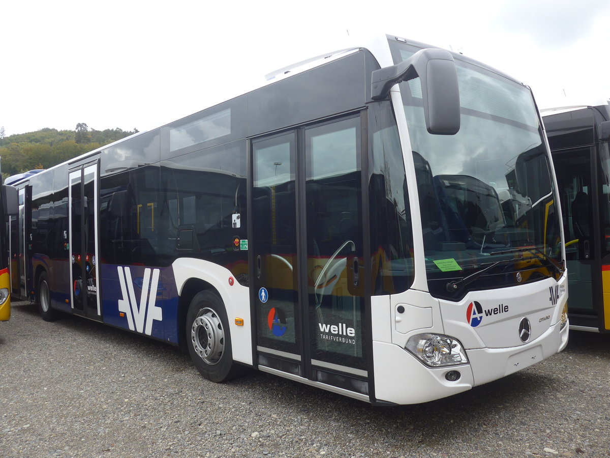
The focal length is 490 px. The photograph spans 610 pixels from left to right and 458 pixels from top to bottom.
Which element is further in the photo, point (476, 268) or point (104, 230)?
point (104, 230)

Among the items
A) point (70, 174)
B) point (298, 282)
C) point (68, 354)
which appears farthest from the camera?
point (70, 174)

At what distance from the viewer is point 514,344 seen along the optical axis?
365 centimetres

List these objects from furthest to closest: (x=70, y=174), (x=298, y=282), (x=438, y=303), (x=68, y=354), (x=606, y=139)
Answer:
1. (x=70, y=174)
2. (x=68, y=354)
3. (x=606, y=139)
4. (x=298, y=282)
5. (x=438, y=303)

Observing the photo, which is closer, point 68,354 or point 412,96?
point 412,96

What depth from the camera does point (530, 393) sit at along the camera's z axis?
4.43 metres

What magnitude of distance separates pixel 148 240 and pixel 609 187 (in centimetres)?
534

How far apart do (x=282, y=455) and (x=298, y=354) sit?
0.81 metres

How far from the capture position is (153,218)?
5.90 metres

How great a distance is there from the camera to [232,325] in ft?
15.6

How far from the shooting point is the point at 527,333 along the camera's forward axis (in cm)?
377

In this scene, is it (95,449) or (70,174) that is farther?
(70,174)

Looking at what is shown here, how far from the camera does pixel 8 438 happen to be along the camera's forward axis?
13.1ft

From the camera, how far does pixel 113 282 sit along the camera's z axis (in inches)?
268

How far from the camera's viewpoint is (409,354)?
10.7 feet

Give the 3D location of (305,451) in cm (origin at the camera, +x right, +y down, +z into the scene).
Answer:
(0, 158, 348)

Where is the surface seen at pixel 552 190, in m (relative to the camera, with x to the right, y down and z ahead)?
(2.21, -0.34, 4.39)

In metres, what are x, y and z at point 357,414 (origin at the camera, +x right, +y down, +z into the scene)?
(0.44, 1.55, 4.09)

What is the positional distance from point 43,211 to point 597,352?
9213mm

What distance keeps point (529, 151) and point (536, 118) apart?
0.44 meters

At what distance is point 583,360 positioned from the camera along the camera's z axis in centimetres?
554

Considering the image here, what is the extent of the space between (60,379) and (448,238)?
4.64 meters

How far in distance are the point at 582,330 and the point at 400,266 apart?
3522mm
